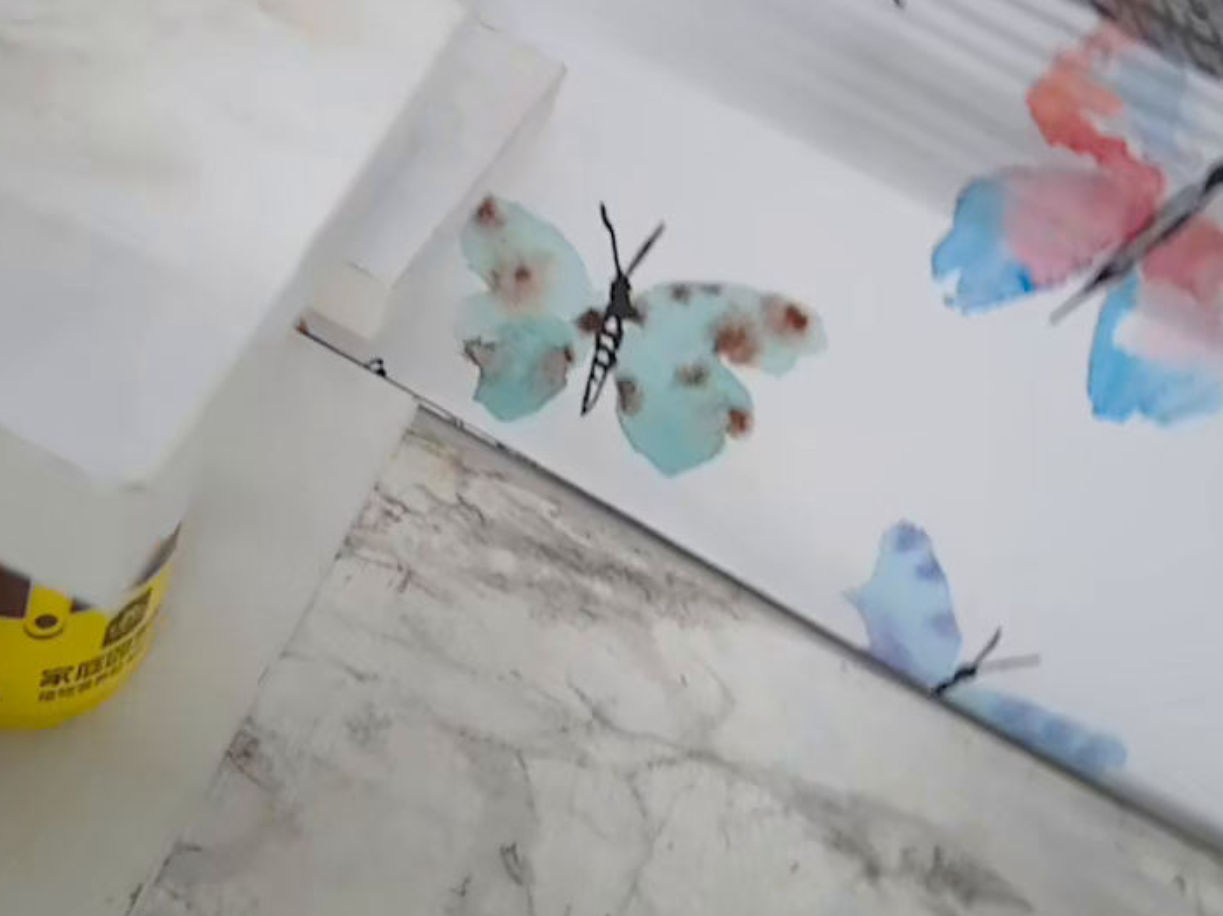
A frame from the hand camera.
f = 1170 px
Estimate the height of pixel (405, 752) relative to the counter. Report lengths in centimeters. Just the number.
0.0
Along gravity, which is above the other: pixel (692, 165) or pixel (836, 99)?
pixel (836, 99)
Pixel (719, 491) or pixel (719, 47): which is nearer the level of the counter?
pixel (719, 491)
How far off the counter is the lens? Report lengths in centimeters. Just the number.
30.9
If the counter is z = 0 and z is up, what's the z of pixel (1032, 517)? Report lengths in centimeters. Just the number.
7.4
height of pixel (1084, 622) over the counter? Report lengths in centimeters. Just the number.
4.7
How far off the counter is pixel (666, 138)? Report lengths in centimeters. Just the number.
13.2
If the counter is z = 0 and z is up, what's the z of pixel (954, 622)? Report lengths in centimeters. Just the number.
1.9
